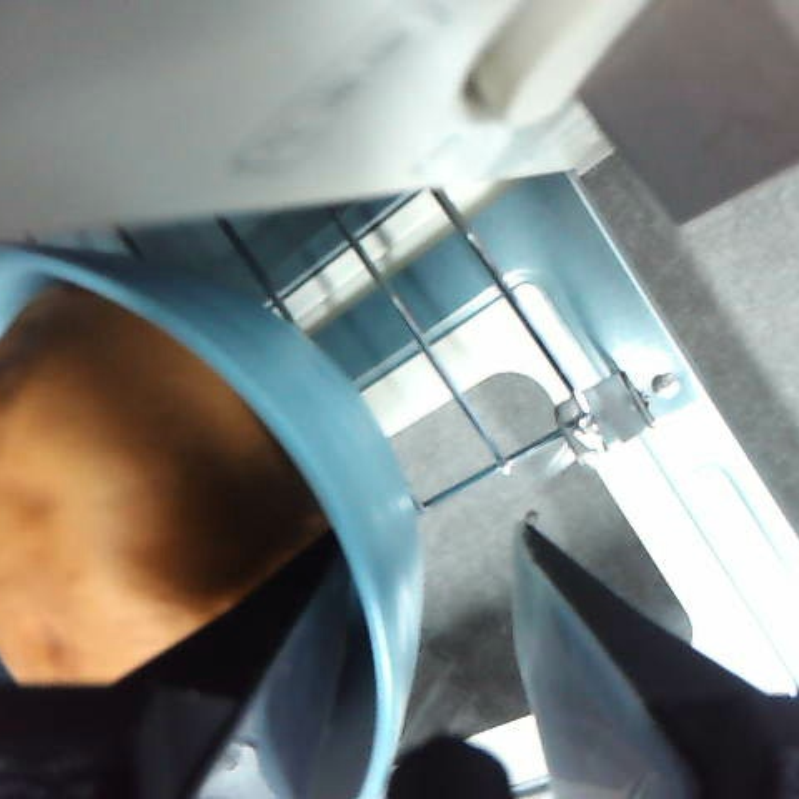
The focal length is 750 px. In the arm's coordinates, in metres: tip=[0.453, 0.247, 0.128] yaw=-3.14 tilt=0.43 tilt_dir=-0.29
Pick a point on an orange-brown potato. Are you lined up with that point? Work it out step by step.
Orange-brown potato: pixel (112, 483)
Going straight down, the gripper lands at: (438, 541)
Gap right in the picture: about -0.039 m
Gap up in the picture: about 0.016 m
Picture right, in the arm's axes = (cos(yaw), sin(yaw)) = (cos(-3.14), sin(-3.14)) = (-1.000, -0.002)
Picture up, in the arm's axes = (-sin(yaw), cos(yaw)) = (0.002, -1.000)
Move = gap right * picture right + gap up * picture up = -0.039 * (-1.000, -0.002) + 0.016 * (0.002, -1.000) = (0.039, -0.016) m
New position = tip + move = (0.453, 0.247) + (0.039, -0.016) = (0.492, 0.231) m
Length of the move = sqrt(0.039^2 + (-0.016)^2) = 0.042 m
Lined up (within 0.02 m)? 0.042 >= 0.02, so no
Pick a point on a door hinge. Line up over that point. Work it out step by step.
Door hinge: pixel (610, 408)
Going straight down, the gripper lands at: (438, 541)
Gap right in the picture: about 0.017 m
Gap up in the picture: about 0.011 m
Picture right, in the arm's axes = (cos(yaw), sin(yaw)) = (cos(-3.14), sin(-3.14)) = (-1.000, -0.002)
Picture up, in the arm's axes = (-sin(yaw), cos(yaw)) = (0.002, -1.000)
Move = gap right * picture right + gap up * picture up = 0.017 * (-1.000, -0.002) + 0.011 * (0.002, -1.000) = (-0.017, -0.011) m
New position = tip + move = (0.453, 0.247) + (-0.017, -0.011) = (0.436, 0.236) m
Length of the move = sqrt((-0.017)^2 + (-0.011)^2) = 0.02025 m
Lined up already (within 0.02 m)? 0.02025 >= 0.02, so no
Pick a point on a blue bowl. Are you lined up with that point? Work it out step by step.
Blue bowl: pixel (345, 483)
Going straight down, the gripper lands at: (438, 541)
Gap right in the picture: about -0.003 m
Gap up in the picture: about 0.020 m
Picture right, in the arm's axes = (cos(yaw), sin(yaw)) = (cos(-3.14), sin(-3.14)) = (-1.000, -0.002)
Picture up, in the arm's axes = (-sin(yaw), cos(yaw)) = (0.002, -1.000)
Move = gap right * picture right + gap up * picture up = -0.003 * (-1.000, -0.002) + 0.020 * (0.002, -1.000) = (0.003, -0.020) m
New position = tip + move = (0.453, 0.247) + (0.003, -0.020) = (0.456, 0.227) m
Length of the move = sqrt(0.003^2 + (-0.020)^2) = 0.02022 m
Lined up (within 0.02 m)? 0.02022 >= 0.02, so no
